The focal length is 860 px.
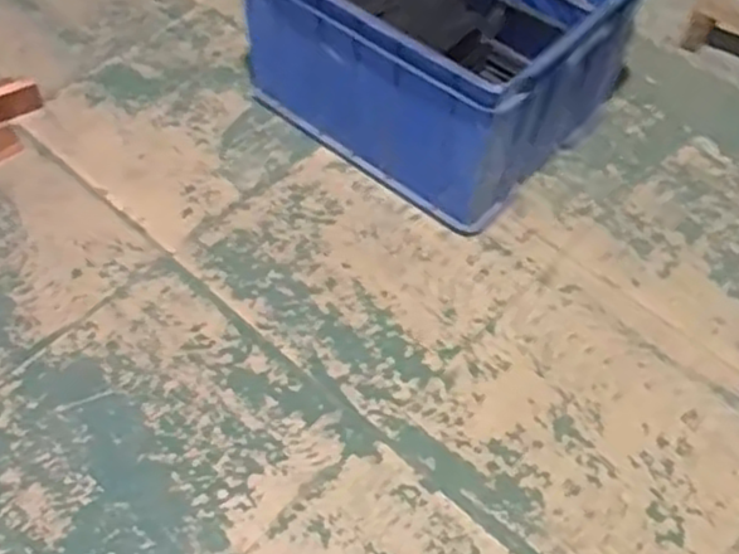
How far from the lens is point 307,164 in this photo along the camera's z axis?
167.3 cm

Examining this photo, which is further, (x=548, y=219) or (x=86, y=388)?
(x=548, y=219)

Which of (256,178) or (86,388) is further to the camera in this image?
(256,178)

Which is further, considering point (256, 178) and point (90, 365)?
point (256, 178)

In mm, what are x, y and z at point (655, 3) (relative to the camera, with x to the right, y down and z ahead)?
(664, -634, 2117)

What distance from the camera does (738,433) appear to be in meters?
1.334

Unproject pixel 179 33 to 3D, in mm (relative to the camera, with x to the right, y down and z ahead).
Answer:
(-406, -511, 1846)

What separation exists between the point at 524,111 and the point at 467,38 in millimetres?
190

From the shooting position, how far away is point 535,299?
149.4cm

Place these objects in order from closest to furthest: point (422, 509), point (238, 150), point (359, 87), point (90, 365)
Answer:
point (422, 509) → point (90, 365) → point (359, 87) → point (238, 150)

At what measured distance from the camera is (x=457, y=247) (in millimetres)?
1559

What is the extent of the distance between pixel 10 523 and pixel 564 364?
35.34 inches

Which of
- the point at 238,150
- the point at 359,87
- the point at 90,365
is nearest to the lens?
the point at 90,365

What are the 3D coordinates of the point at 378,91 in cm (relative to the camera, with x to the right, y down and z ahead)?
(1.2, -31.9, 153.1)

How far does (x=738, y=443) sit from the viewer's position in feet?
4.349

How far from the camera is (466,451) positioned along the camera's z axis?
1.335 m

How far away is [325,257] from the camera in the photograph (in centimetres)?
153.4

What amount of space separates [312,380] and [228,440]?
169 millimetres

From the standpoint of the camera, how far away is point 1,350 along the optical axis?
4.630 feet

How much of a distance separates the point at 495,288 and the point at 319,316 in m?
0.308

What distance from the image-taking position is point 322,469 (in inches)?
51.24

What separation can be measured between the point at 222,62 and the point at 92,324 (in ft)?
2.237

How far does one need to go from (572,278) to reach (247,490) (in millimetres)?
671
